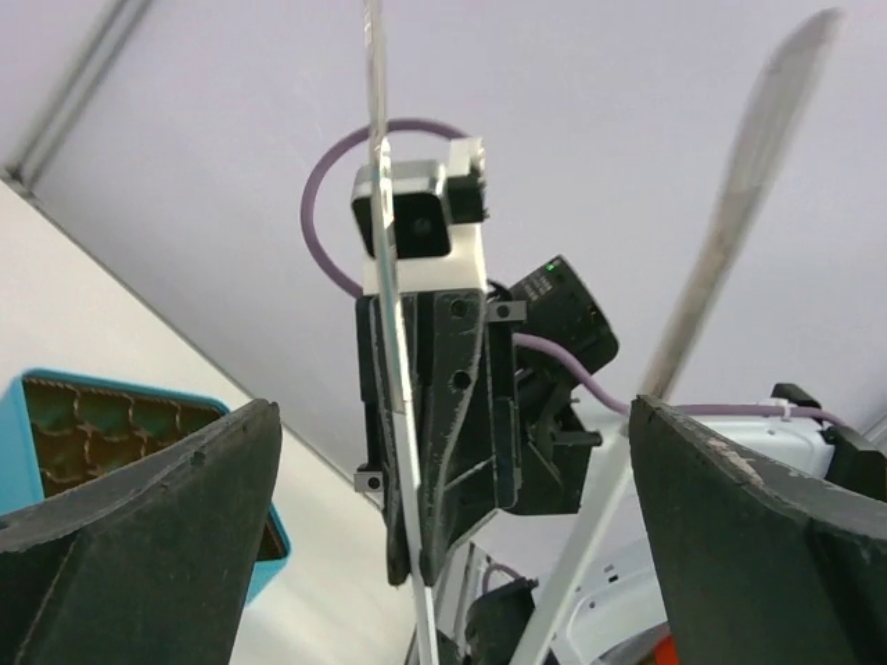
What is the separation between the fingertips and the teal box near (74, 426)? In cm, please. Just the number.
Answer: 42
